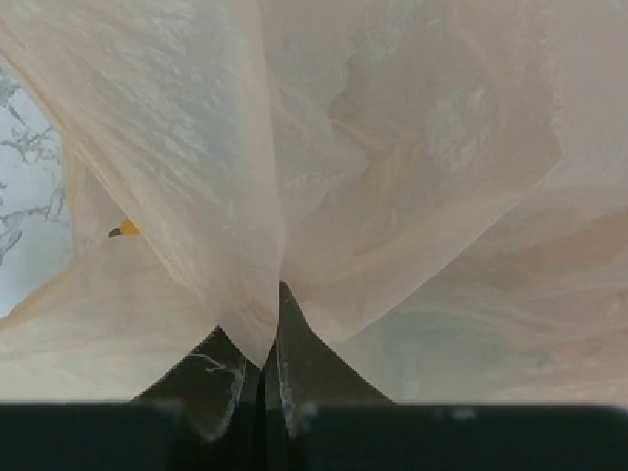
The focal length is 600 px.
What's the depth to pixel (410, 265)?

9.7 in, roughly.

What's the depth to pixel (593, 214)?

11.0 in, roughly.

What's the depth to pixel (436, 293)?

11.4 in, roughly.

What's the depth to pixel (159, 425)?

1.4 in, roughly.

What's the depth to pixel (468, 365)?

11.9 in, roughly.

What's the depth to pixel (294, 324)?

4.4 in, roughly.

